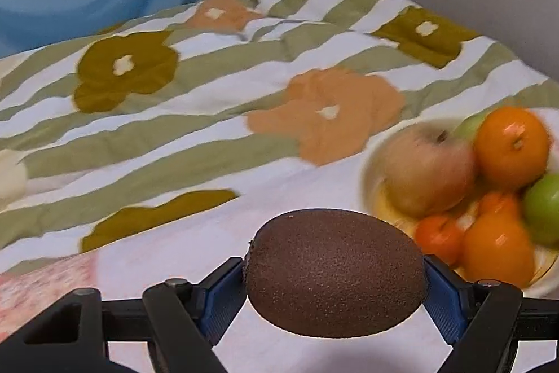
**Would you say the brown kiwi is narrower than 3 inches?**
Yep

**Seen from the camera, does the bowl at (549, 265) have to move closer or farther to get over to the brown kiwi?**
Closer

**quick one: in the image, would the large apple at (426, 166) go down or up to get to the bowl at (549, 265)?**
Down

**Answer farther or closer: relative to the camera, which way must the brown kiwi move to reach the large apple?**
Farther

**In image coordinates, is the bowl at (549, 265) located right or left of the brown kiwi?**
Right

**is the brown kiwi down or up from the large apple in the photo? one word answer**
Down

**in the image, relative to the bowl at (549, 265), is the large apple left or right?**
Left

